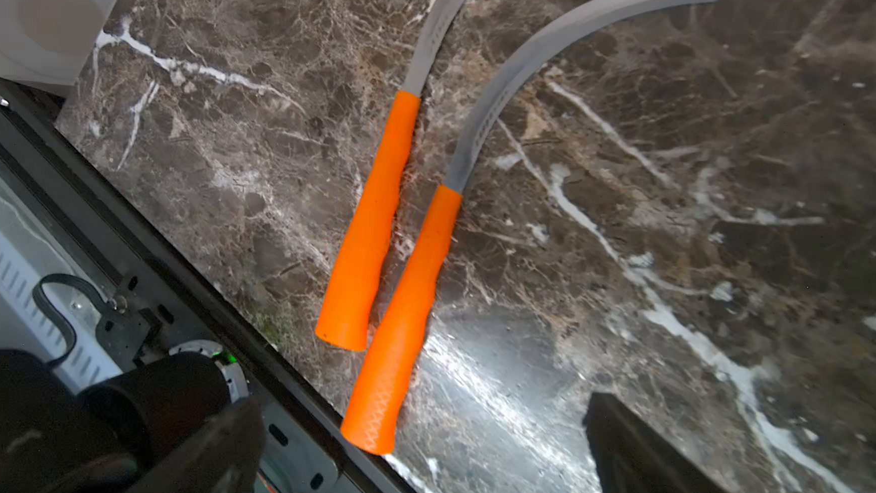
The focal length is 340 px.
how far to the orange-handled sickle seen at (381,387) from the fingertips
Round it.
Answer: Approximately 10 cm
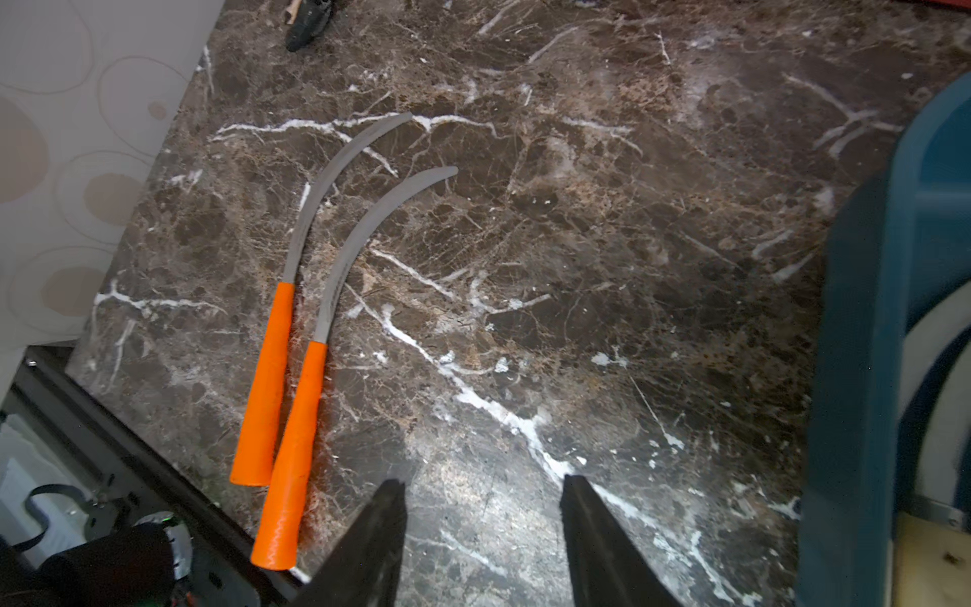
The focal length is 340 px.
how far to the orange handle seen at (251,473) from the fingertips
Round it.
Answer: Approximately 24 cm
